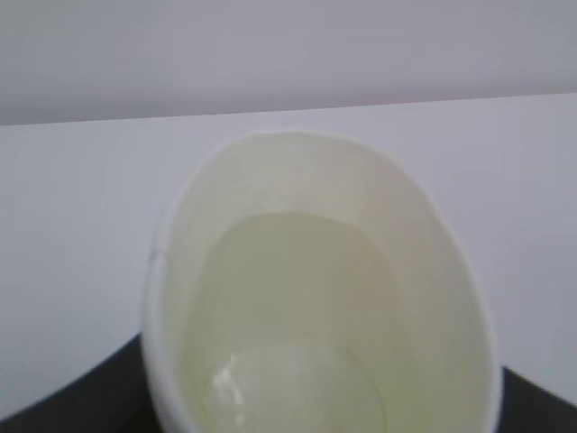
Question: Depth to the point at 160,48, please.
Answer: 0.349 m, roughly.

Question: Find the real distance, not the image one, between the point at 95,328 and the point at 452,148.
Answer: 0.277 m

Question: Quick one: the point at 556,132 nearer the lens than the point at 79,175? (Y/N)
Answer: N.

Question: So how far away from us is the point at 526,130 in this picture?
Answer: Estimated at 0.378 m.

